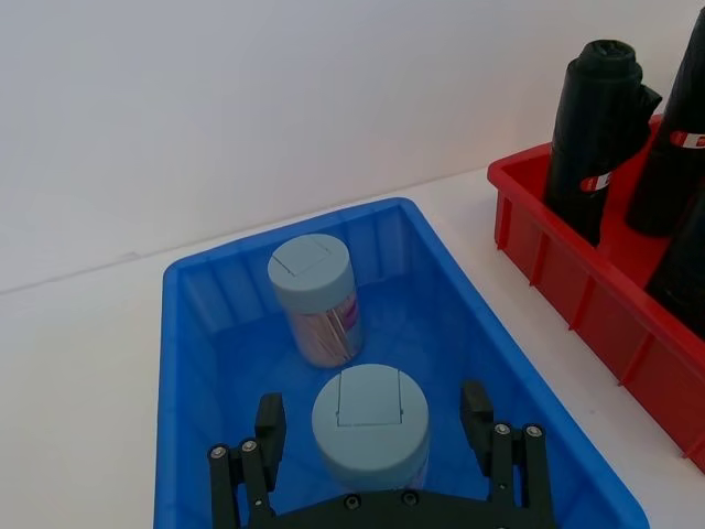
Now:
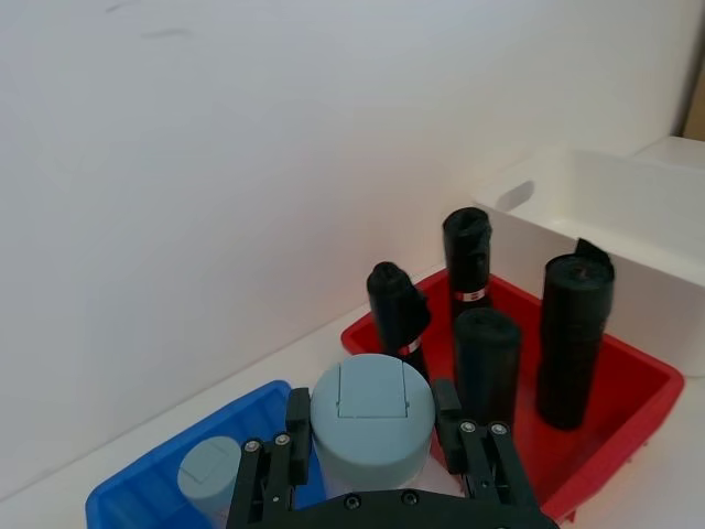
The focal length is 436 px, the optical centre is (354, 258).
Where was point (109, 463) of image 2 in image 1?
hidden
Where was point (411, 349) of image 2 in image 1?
[599, 185]
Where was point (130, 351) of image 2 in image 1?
[232, 136]
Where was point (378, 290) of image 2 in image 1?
[588, 69]
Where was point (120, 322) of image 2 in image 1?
[226, 94]
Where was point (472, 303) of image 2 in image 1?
[695, 152]
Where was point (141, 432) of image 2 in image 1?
[230, 240]
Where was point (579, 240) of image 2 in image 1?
out of view
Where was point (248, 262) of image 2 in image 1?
[386, 57]
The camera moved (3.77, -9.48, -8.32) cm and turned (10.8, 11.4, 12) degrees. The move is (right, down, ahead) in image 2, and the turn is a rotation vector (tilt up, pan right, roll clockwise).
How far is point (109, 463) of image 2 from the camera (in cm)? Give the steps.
Match in image 1: hidden, so can't triangulate
Estimated depth ~ 43.0 cm
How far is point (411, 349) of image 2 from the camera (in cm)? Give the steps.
Match in image 1: (599, 185)
Lens distortion: small
Without the rotation = (599, 185) rotated by (-10.8, -11.4, -12) degrees = (482, 234)
Shift in y = 234 - 349 = -115 px
Pixels from centre = 234 - 258 = -24 px
Depth = (focal length * move down - pixels from centre * move ahead) / shift = (436 * (-9.48) - (-24) * (-8.32)) / (-115) = (-4133.28 - 199.68) / (-115) = -4332.96 / (-115) = 37.7 cm
